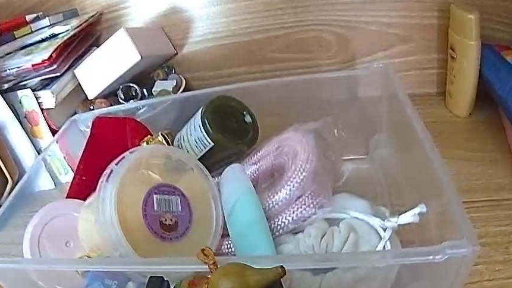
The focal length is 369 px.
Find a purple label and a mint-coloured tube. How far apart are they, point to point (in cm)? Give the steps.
Purple label: pixel (157, 207), depth: about 17.8 cm
Mint-coloured tube: pixel (247, 213), depth: about 17.3 cm
Difference across the image: about 4.3 cm
Depth difference = 17.8 - 17.3 = 0.5 cm
Distance = sqrt(difference across the image^2 + depth difference^2) = sqrt(4.3^2 + 0.5^2) = 4.3 cm
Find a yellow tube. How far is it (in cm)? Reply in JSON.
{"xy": [463, 58], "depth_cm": 24.6}
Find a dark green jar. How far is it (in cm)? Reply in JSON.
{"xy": [222, 125], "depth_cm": 22.8}
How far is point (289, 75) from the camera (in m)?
0.351
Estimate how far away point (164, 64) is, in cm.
36.3
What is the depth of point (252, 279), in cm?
10.8
